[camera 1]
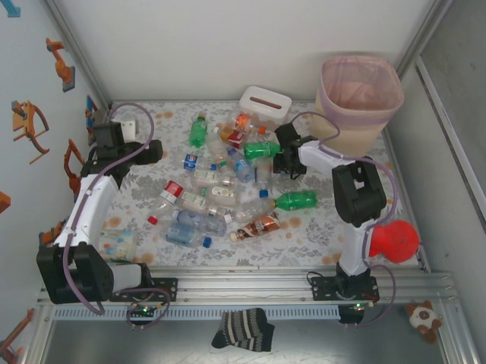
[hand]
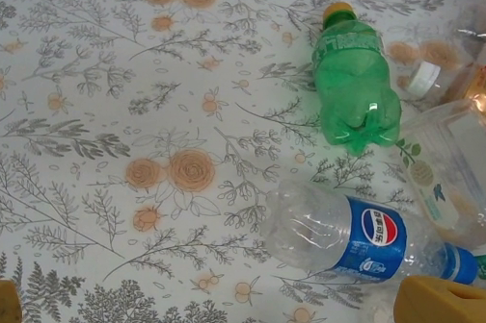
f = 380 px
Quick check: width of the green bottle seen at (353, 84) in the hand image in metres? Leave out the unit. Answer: 0.060
